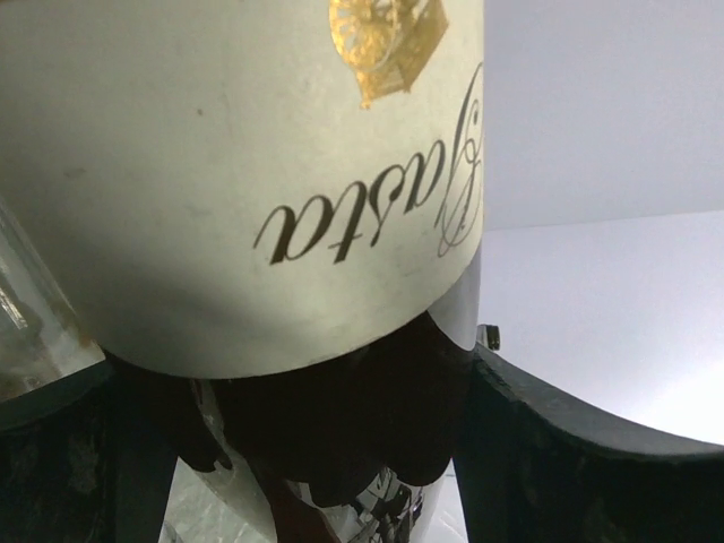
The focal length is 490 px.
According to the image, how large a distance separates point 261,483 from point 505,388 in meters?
0.05

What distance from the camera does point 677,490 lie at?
0.162 ft

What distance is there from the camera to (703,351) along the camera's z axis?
2.257 ft

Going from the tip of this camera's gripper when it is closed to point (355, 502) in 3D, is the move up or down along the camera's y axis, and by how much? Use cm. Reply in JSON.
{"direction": "down", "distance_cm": 3.1}

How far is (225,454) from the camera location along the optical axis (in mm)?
91

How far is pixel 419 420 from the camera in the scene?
0.330 feet

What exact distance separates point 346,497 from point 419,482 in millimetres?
19

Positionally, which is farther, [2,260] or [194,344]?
[2,260]

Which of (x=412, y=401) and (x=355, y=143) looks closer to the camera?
(x=355, y=143)

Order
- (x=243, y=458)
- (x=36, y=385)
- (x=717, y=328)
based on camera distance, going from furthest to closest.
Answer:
(x=717, y=328) → (x=36, y=385) → (x=243, y=458)

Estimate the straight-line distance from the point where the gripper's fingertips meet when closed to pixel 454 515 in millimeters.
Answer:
700

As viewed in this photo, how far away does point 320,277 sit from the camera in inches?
2.70

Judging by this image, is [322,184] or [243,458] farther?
[243,458]

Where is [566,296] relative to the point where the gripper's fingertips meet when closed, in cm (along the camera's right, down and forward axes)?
(32.1, 2.0, 60.1)

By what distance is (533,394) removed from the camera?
0.09m

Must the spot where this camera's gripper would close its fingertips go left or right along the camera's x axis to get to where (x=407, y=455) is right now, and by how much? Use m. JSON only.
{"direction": "right", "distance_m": 0.023}

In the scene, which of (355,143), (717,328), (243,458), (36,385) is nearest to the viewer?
(355,143)

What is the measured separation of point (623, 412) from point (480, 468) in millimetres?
703

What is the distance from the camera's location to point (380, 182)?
6.6 cm

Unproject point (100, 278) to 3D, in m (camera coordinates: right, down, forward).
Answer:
(-0.037, 0.001, 0.067)

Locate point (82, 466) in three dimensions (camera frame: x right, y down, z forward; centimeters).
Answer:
(-4.8, 3.3, 8.0)

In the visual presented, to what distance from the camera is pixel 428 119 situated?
0.220ft

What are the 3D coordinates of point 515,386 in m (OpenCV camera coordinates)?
(0.030, 0.023, 0.097)

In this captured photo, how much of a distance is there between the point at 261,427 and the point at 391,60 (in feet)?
0.20

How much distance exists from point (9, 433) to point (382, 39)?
0.07m

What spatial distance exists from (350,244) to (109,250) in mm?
32

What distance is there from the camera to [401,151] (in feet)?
0.22
